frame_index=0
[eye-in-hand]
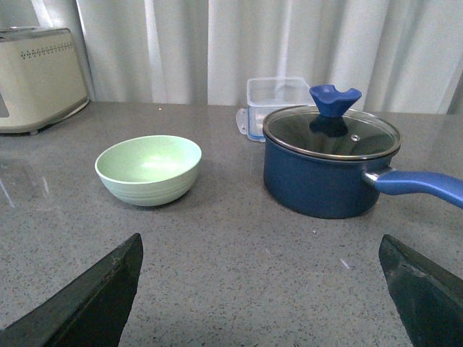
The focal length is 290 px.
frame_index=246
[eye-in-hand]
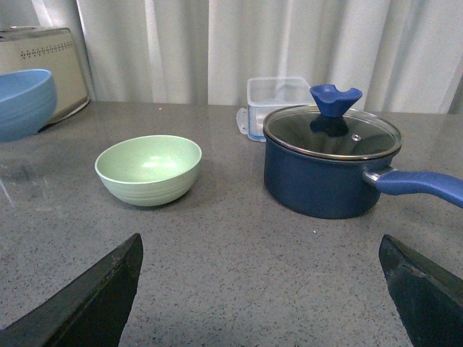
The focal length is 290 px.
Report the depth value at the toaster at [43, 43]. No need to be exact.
22 in
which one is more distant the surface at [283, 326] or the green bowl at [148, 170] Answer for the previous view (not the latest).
the green bowl at [148, 170]
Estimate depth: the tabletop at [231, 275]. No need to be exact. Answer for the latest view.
11 in
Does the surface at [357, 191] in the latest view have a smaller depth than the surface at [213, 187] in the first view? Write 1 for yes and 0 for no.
1
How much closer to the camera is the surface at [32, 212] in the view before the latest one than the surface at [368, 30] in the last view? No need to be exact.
9 in
